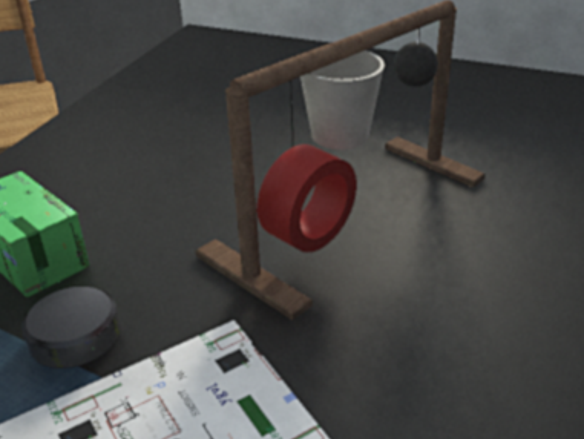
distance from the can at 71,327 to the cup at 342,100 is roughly 13.6 in
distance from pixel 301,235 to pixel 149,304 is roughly 7.1 in
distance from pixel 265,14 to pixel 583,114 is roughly 26.4 in
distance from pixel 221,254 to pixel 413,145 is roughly 14.2 in
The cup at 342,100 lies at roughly 27.5 in from the camera.
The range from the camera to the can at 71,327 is 26.8 in.
